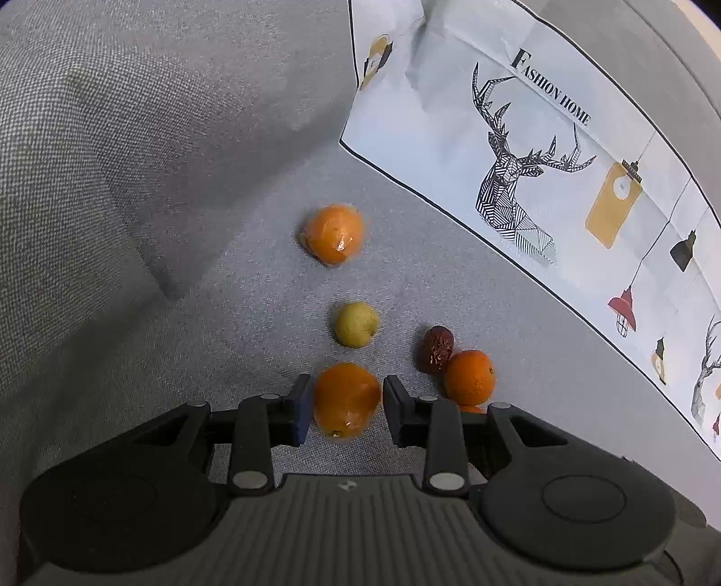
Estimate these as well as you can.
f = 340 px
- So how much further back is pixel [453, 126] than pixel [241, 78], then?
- about 22.4 cm
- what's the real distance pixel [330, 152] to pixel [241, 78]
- about 16.0 cm
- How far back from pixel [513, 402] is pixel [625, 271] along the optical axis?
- about 11.9 cm
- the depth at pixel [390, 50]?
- about 25.8 cm
